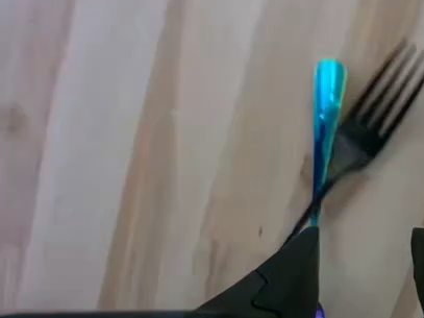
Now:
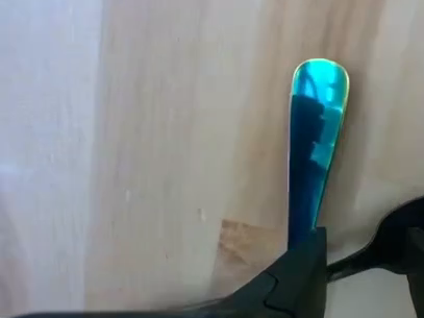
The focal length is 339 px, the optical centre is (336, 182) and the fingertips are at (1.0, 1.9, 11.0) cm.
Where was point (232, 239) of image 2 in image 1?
[309, 168]
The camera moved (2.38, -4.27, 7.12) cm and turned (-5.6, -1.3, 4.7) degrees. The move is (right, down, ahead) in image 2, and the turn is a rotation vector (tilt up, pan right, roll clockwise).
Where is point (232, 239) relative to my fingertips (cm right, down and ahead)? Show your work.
In image 1: (309, 168)
Lens distortion: small
Without the rotation = (309, 168) rotated by (5.6, 1.3, -4.7) degrees = (314, 137)
Parallax in y = 137 - 239 = -102 px
Pixels from centre = 137 - 182 = -45 px
Depth = (focal length * move down - pixels from centre * move ahead) / parallax = (339 * (-4.27) - (-45) * 7.12) / (-102) = (-1447.53 - (-320.4)) / (-102) = -1127.13 / (-102) = 11.1 cm
Right of the camera = (x - centre x) * depth / focal length = (232 - 336) * 11.1 / 339 = -3.4 cm
Down from the camera = (y - centre y) * depth / focal length = (239 - 182) * 11.1 / 339 = 1.9 cm
Offset = (right, down, depth) - fingertips = (-3.4, 1.9, 11.1) - (1.0, 1.9, 11.0) = (-4.4, 0.0, 0.1) cm
Between the fingers? maybe
